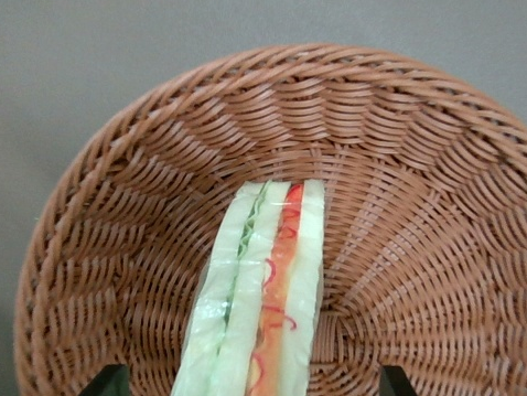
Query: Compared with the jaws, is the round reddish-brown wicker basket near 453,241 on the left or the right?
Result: right
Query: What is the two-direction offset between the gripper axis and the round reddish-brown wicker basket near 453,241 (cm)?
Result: 10.6 to the right, then 3.5 up
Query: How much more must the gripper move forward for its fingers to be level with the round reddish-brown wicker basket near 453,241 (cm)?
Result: 8.6
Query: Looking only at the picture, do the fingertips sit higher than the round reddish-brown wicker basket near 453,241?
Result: no
